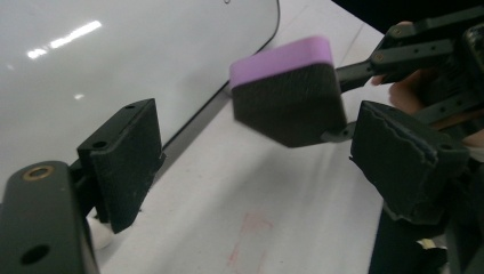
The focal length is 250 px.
### Find the depth of the purple-and-black eraser seen at x=287, y=94. Use metres. Roughly is fine.
About 0.13 metres.

### What's the minimum gripper opening that fits around the purple-and-black eraser seen at x=287, y=94? Use metres. Roughly is fine.
About 0.06 metres.

